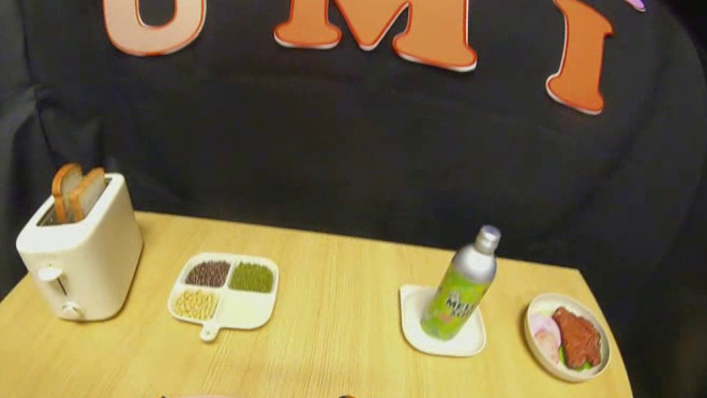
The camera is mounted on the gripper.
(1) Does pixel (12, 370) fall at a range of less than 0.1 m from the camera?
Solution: nope
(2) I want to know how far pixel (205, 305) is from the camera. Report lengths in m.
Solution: I'd say 0.453 m.
